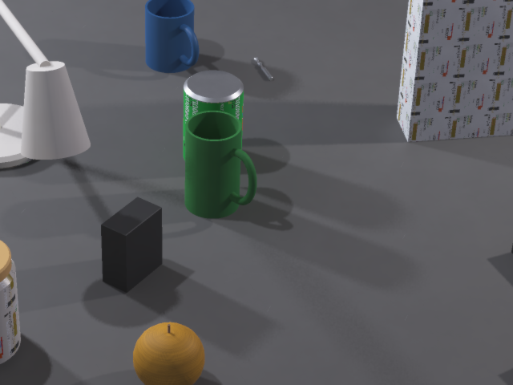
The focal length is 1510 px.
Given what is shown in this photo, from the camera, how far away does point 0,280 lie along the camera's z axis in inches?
59.98

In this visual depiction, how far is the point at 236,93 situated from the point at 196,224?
16.9 cm

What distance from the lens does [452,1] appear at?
1847 mm

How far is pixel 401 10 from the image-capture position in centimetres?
225.2

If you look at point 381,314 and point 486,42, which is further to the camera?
point 486,42

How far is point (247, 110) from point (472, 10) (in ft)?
1.103

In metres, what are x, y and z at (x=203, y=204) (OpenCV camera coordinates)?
(-0.063, 0.014, 1.796)

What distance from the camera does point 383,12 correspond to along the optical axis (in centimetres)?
224.6

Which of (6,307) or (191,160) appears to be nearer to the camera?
(6,307)

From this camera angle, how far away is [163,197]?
6.033 ft

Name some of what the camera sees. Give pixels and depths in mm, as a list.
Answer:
- mug (170, 35): 2047 mm

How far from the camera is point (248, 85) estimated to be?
2.061 m

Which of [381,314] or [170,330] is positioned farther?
[381,314]

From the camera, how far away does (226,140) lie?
5.731ft

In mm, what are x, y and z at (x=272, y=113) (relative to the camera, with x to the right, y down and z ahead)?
(22, -105, 2005)

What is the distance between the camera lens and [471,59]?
1.901 metres

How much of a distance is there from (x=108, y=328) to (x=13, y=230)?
21.3 centimetres

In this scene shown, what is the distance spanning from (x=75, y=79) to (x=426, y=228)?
0.555 m
